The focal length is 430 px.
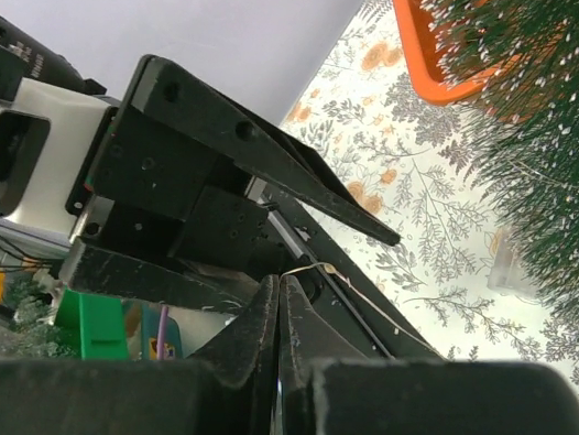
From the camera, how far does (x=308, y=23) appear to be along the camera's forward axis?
2.515 feet

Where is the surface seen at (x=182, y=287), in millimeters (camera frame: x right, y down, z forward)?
(-46, 30, 184)

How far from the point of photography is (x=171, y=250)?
200 mm

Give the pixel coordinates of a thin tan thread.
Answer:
[330,268]

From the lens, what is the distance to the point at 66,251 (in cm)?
77.4

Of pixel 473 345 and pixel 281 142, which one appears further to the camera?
pixel 473 345

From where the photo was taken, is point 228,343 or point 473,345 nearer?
point 228,343

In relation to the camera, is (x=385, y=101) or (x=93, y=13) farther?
(x=93, y=13)

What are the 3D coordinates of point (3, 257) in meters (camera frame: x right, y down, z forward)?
(-0.495, 0.069, 0.729)

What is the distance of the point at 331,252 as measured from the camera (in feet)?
1.738

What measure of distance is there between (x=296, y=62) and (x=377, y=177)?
373mm

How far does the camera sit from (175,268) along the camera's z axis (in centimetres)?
18.7

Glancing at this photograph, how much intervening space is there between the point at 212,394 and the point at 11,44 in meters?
0.218

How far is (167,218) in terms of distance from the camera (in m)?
0.197

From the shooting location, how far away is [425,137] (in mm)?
483

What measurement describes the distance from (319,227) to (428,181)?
0.161 meters

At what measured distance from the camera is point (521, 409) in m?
0.031

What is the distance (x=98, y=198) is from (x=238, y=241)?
0.236ft
